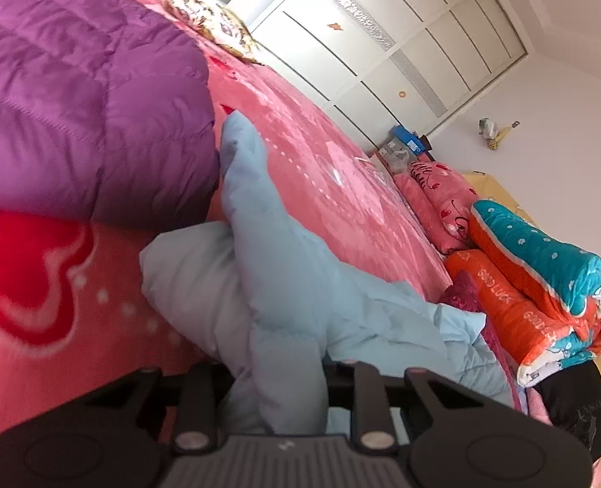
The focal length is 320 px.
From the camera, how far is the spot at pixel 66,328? 10.4 cm
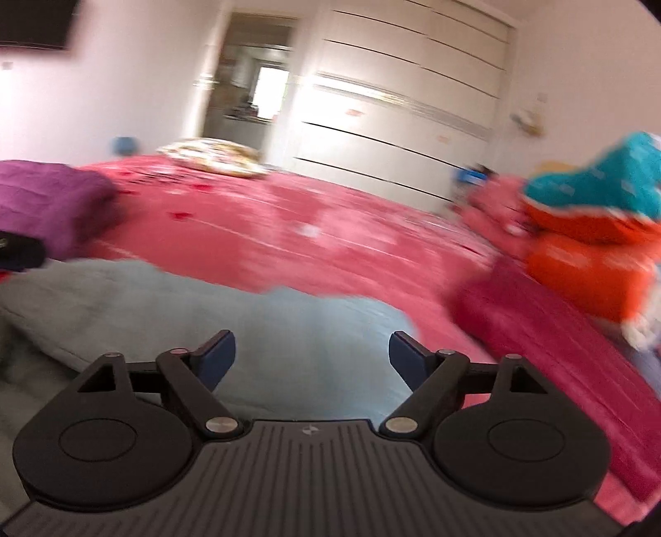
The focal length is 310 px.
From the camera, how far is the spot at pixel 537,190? 74.9 cm
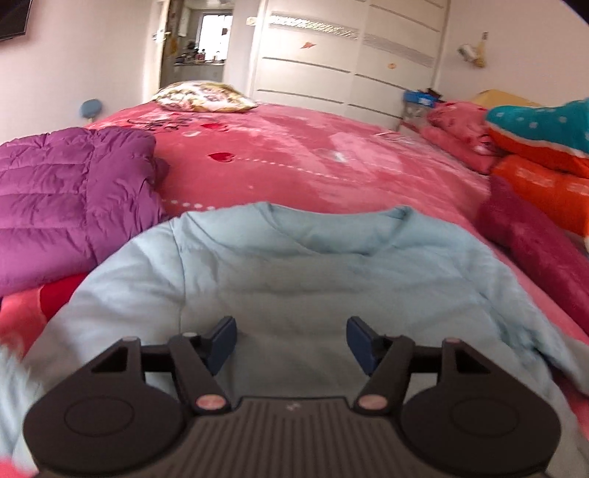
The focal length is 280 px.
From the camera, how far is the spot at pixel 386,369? 7.5 cm
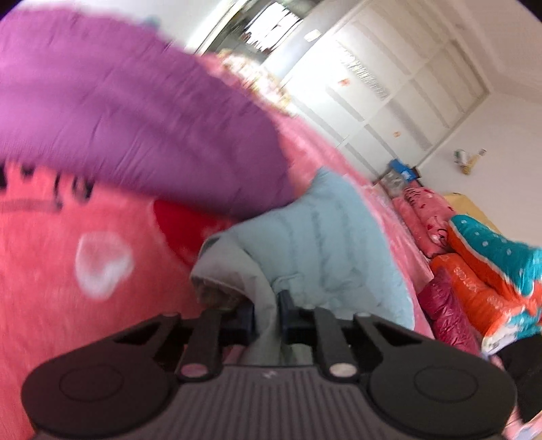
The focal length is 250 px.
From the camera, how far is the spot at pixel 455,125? 192.1 cm
